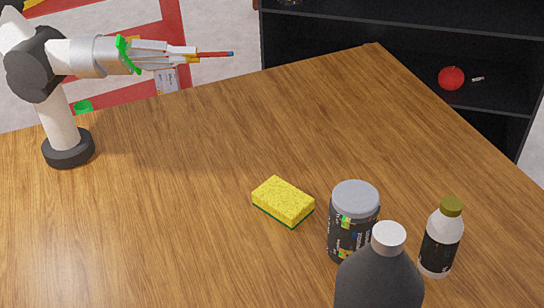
farther target (the spot at pixel column 237, row 58, the pencil at column 213, row 54)	The spot at pixel column 237, row 58.
distance from camera to the jar at column 351, row 218	73cm.
front-most of the bottle at column 441, row 238, the spot at pixel column 316, row 223	The bottle at column 441, row 238.
distance the spot at pixel column 4, row 169 to the pencil at column 213, row 54	52cm.
direct distance the jar at column 351, row 218–the bottle at column 441, row 238	13cm.
greater camera distance (the spot at pixel column 21, row 34, the spot at pixel column 179, row 192)	The spot at pixel column 179, row 192.
